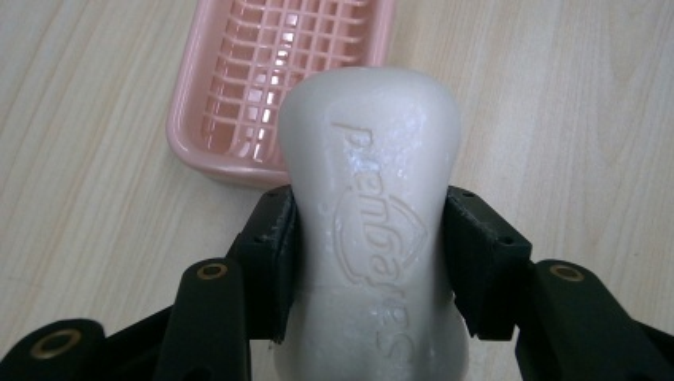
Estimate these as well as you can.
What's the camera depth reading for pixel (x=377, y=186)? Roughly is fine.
7 centimetres
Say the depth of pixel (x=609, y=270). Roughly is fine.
16 centimetres
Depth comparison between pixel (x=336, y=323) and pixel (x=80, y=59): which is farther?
pixel (x=80, y=59)
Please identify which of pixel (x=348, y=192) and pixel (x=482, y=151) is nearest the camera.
pixel (x=348, y=192)
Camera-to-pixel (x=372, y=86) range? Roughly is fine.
8 centimetres
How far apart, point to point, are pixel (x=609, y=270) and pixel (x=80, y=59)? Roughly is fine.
29 centimetres
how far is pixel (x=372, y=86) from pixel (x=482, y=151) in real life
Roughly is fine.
11 centimetres
